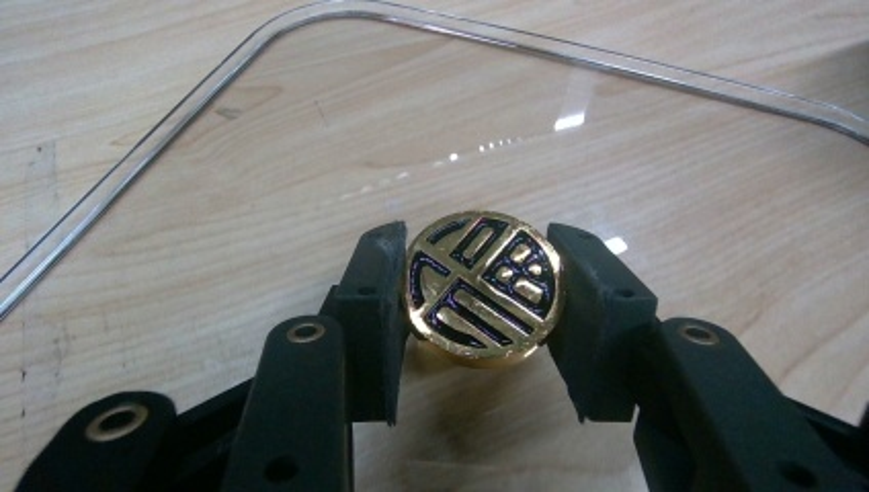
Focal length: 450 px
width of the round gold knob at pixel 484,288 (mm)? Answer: 31
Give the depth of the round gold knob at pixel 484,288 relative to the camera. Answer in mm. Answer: 91
